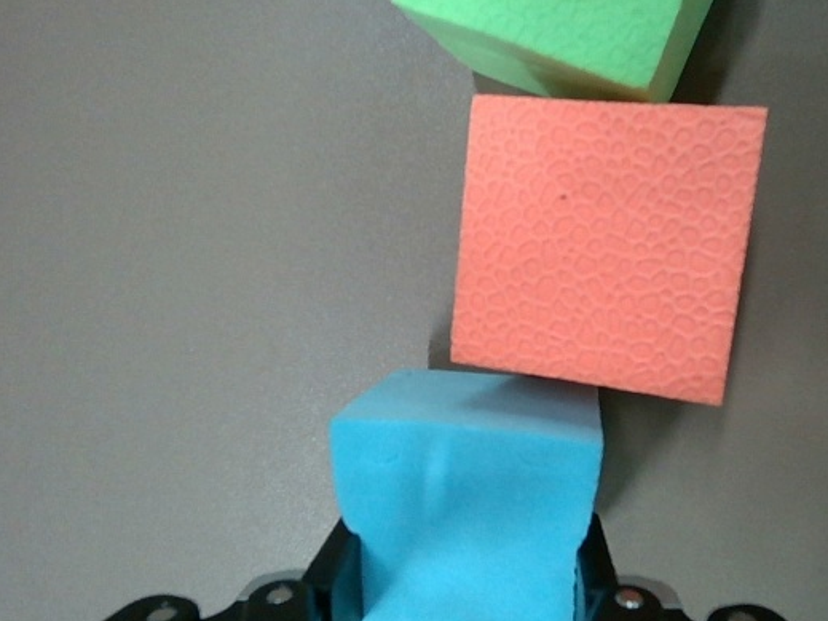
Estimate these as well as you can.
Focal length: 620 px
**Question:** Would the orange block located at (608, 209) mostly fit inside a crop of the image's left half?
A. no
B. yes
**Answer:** A

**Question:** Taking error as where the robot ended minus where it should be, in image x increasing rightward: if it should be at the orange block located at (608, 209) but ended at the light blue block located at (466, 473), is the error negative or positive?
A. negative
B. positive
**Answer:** A

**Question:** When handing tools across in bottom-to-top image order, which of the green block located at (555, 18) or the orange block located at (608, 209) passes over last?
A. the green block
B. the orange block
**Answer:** A

